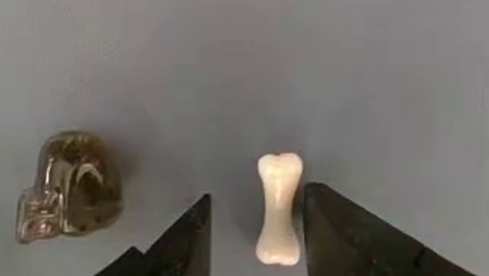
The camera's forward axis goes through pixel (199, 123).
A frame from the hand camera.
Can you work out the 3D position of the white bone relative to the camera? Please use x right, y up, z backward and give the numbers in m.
0.017, -0.018, -0.108
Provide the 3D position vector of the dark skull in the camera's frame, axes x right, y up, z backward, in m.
-0.026, -0.012, -0.101
